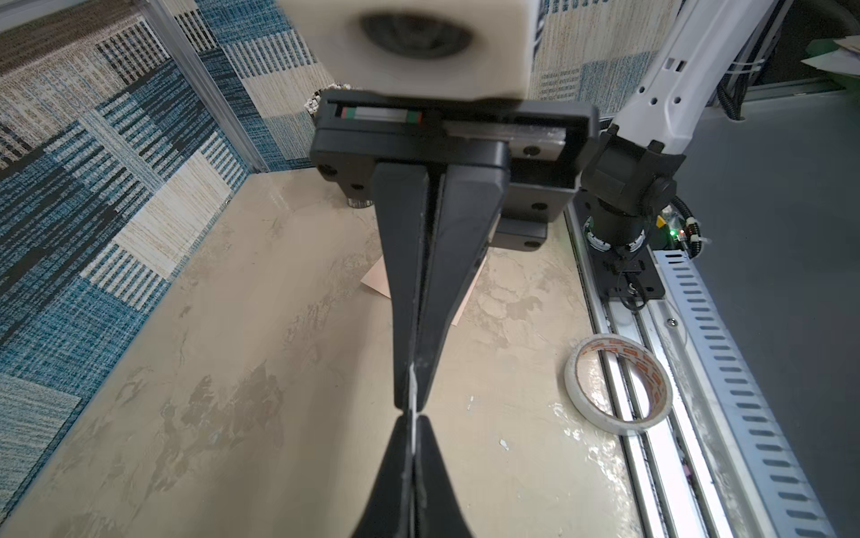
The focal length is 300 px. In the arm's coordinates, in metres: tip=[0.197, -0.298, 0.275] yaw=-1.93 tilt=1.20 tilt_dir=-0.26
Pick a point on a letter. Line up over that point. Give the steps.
Letter: pixel (413, 395)
Where the gripper would land: (477, 504)
Error right in the image ≈ 0.002 m
Error up in the image ≈ 0.009 m
Image right, in the arm's axes = (cos(yaw), sin(yaw)) = (cos(-1.93), sin(-1.93)) = (-0.352, -0.936)
Image up, in the arm's axes = (-sin(yaw), cos(yaw)) = (0.936, -0.352)
Move = error right × image right + error up × image up = 0.002 × (-0.352, -0.936) + 0.009 × (0.936, -0.352) = (0.008, -0.005) m
Goal = tip + move = (0.197, -0.298) + (0.008, -0.005) = (0.205, -0.303) m
Length of the move = √(0.008² + (-0.005)²) = 0.009 m
Lined up to begin with (within 0.02 m)? 0.009 < 0.02, so yes
